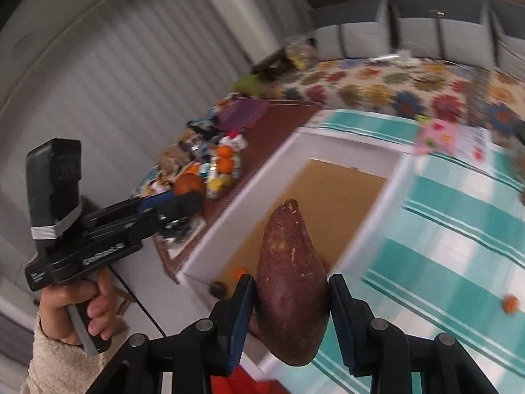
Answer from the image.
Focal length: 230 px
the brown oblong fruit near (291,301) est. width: 0.034 m.
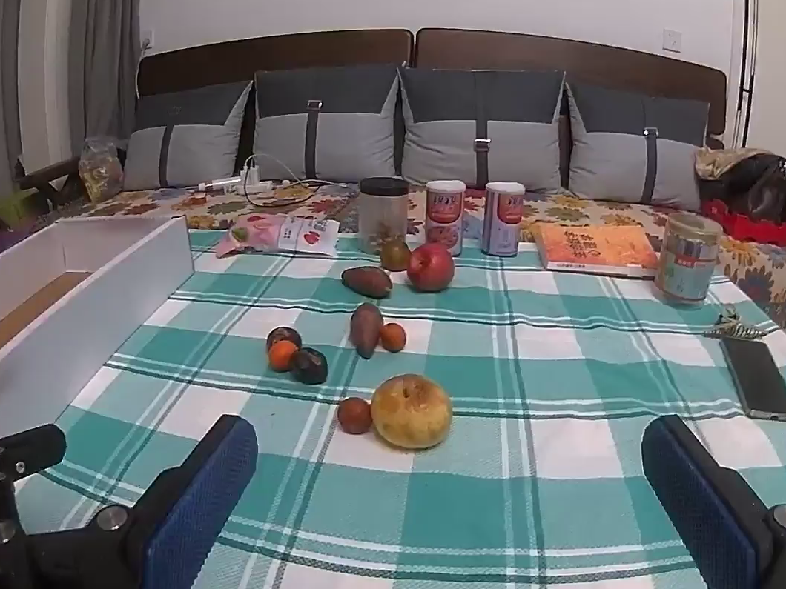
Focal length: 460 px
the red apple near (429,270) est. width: 0.064 m.
